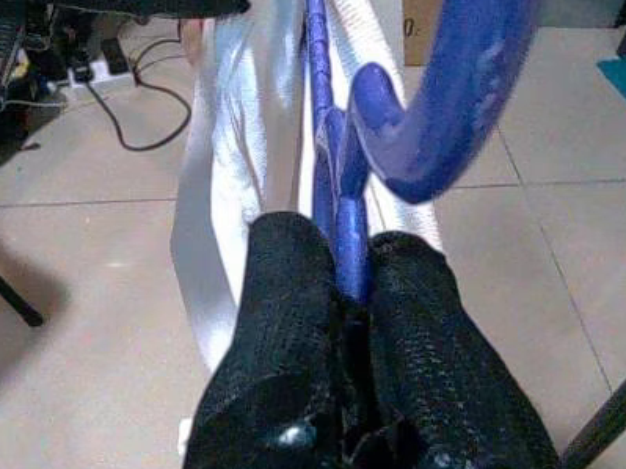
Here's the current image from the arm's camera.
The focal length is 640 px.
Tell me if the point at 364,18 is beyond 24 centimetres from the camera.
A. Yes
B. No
B
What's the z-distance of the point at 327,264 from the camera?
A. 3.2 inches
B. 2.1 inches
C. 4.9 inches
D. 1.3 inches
A
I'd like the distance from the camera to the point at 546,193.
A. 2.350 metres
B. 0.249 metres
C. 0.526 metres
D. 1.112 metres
D
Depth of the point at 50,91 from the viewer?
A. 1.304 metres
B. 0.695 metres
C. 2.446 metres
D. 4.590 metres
A
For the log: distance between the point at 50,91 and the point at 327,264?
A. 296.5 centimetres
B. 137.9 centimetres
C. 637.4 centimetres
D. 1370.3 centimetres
B
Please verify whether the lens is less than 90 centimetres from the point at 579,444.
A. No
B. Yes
B
